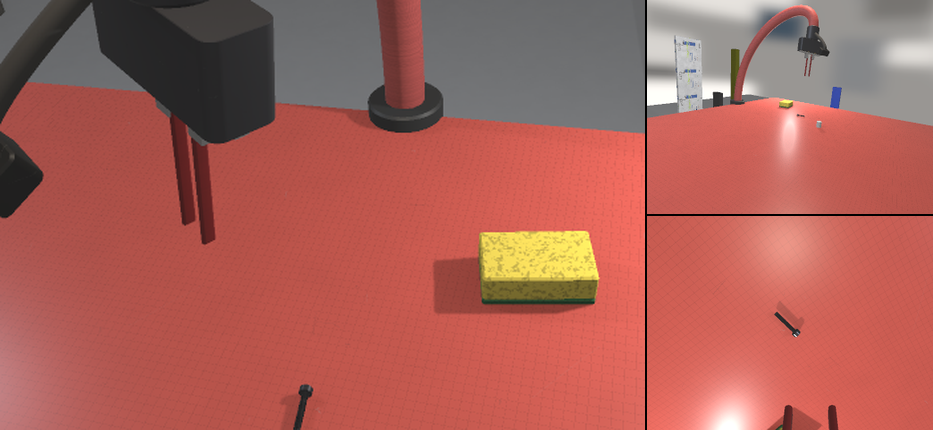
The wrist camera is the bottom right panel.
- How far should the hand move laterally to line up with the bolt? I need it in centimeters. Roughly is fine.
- 3 centimeters to the left.
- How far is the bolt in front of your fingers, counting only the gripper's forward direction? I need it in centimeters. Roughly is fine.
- Roughly 20 centimeters.
